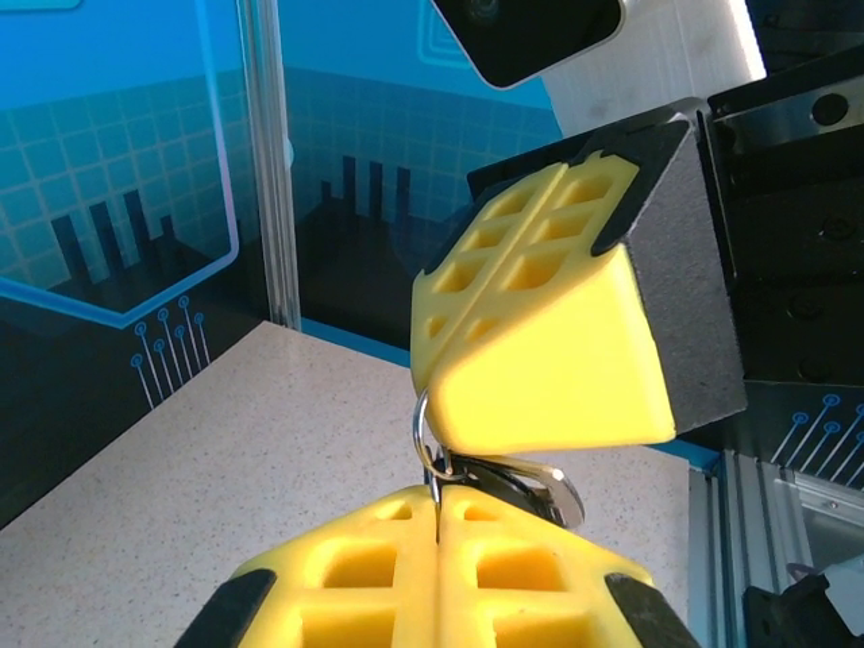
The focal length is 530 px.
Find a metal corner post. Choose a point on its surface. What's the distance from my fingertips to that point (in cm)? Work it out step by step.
Where the fingertips would meet: at (439, 516), depth: about 9.3 cm
Metal corner post: at (265, 118), depth: about 73.2 cm
Forward = object depth - fingertip depth = 73.2 - 9.3 = 63.9 cm
Right of the fingertips: about -23.4 cm
Down from the fingertips: about -32.1 cm
Total distance = sqrt(forward^2 + right^2 + down^2) = sqrt(63.9^2 + (-23.4)^2 + (-32.1)^2) = 75.2 cm
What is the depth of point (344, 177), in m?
0.760
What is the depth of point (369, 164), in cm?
73.4
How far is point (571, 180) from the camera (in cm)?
10.7
